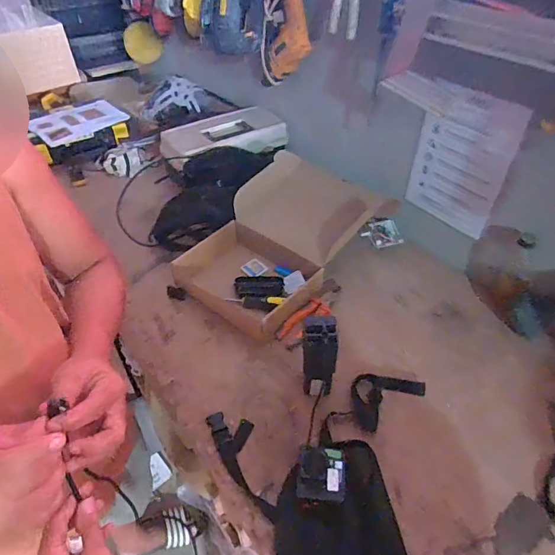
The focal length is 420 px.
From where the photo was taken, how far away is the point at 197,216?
3.849 ft

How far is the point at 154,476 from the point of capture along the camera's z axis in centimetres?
145.5

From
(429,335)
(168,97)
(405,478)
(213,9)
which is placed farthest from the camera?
(168,97)

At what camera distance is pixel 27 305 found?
50.0 centimetres

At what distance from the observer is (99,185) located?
1344 mm

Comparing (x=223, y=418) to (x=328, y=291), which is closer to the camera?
(x=223, y=418)

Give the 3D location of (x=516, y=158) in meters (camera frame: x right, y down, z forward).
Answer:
(0.466, -0.231, 0.824)

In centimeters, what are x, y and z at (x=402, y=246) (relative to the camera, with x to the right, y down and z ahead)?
(32.7, -8.1, 110.6)

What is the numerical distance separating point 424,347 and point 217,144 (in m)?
0.839

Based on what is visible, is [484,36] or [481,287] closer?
[484,36]

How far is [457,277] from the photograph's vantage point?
101.7 centimetres

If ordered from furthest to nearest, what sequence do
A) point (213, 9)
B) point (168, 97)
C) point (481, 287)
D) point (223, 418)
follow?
point (168, 97), point (213, 9), point (481, 287), point (223, 418)

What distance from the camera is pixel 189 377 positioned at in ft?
2.682

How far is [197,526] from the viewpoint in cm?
135.2

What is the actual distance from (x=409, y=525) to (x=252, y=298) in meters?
0.522

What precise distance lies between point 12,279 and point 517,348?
2.906 feet

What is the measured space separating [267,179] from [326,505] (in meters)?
0.751

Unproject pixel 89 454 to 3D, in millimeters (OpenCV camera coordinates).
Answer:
(-187, 177, 422)

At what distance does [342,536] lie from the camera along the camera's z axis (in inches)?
23.54

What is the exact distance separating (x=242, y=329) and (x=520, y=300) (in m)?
0.605

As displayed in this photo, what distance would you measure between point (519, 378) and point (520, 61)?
1.863 feet

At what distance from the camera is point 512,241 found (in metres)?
0.894

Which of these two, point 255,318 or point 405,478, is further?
point 255,318
